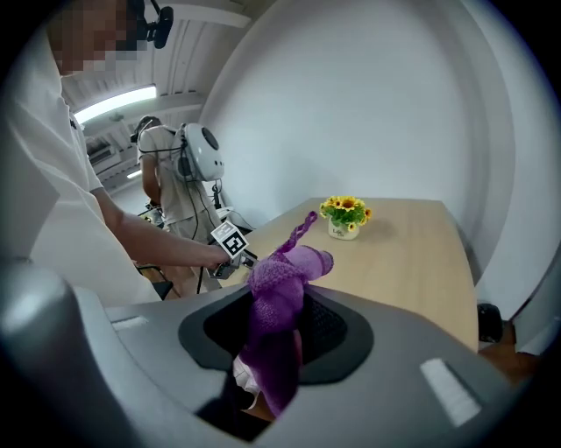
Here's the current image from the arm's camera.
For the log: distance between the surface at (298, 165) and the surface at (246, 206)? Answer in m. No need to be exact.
It comes to 1.26 m.

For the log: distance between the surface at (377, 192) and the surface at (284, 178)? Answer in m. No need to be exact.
It comes to 0.85 m.

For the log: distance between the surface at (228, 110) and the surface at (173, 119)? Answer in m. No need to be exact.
It comes to 1.93 m.

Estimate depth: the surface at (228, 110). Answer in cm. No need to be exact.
Around 137 cm.

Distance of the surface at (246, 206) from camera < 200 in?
yes

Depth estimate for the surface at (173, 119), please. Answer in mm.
1991 mm.

